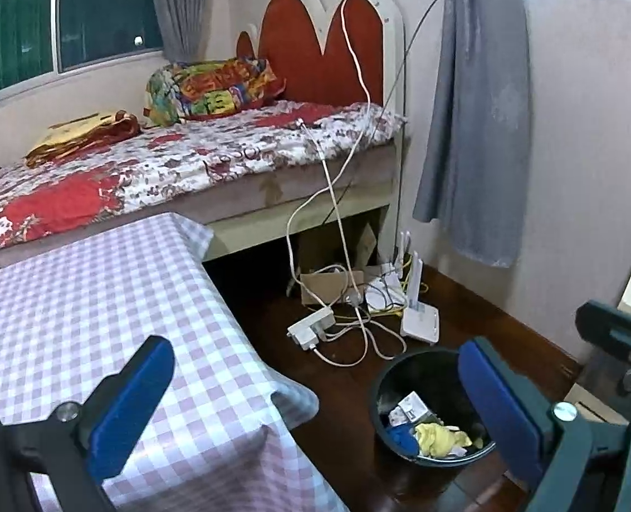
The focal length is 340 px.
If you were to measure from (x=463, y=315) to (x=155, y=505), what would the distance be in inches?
37.42

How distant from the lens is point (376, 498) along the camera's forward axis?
1.758ft

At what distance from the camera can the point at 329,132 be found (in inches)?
33.66

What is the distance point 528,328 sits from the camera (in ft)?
2.61

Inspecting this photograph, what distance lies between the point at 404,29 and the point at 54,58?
2.08 meters

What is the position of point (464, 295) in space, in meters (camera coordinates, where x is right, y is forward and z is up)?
(0.455, 0.971, -0.125)

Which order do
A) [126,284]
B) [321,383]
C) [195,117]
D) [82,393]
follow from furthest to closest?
[195,117] > [321,383] > [126,284] > [82,393]

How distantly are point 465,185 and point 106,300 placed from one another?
2.260 feet

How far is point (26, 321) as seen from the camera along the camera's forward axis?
14.16 inches

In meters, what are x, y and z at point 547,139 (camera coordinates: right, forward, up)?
(0.526, 0.607, 0.257)

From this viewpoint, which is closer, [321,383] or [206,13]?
[321,383]

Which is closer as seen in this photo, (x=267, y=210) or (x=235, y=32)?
(x=267, y=210)

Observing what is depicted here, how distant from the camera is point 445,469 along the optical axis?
501 mm

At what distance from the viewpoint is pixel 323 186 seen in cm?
89.3

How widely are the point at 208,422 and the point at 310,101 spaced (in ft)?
4.21

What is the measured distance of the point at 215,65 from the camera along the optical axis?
1406 millimetres

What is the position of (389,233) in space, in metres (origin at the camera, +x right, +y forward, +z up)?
(0.257, 1.166, 0.077)

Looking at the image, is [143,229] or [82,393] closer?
[82,393]

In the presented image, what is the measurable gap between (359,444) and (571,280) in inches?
24.52

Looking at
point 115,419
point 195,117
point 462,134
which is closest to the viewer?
point 115,419

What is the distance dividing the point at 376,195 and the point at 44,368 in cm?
95.5

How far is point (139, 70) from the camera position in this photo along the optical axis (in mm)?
1743

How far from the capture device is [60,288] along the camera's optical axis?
43.3 cm
